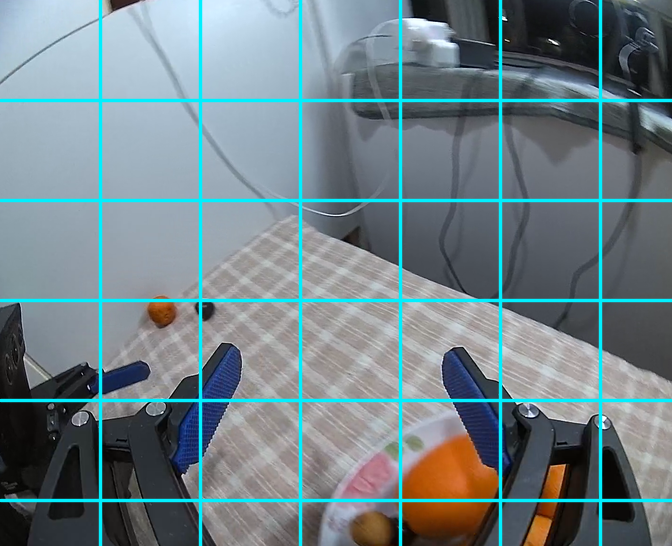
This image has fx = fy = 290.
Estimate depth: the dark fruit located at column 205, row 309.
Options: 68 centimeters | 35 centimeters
35 centimeters
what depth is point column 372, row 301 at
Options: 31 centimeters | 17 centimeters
31 centimeters
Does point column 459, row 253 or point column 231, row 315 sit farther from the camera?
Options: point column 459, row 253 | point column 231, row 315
point column 459, row 253
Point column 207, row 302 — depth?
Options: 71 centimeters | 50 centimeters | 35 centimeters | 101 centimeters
35 centimeters
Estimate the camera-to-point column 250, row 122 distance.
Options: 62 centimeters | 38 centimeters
38 centimeters
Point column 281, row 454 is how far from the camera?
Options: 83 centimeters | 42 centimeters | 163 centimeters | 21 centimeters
21 centimeters
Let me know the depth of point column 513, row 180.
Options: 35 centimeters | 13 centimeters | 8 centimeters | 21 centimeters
35 centimeters
